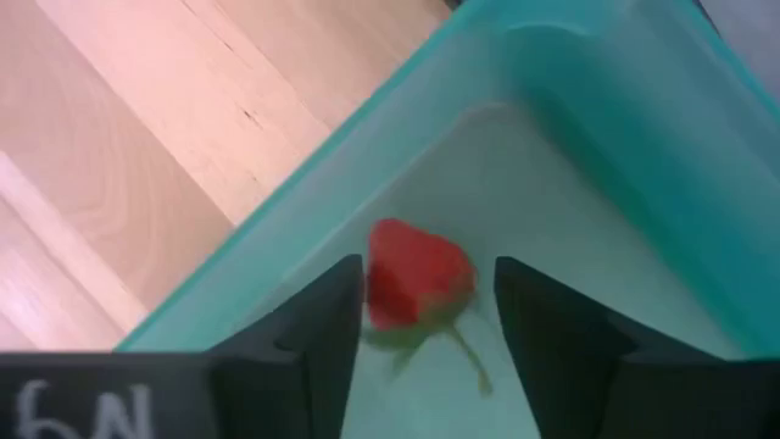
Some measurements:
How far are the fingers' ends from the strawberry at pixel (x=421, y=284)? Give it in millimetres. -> about 13 millimetres
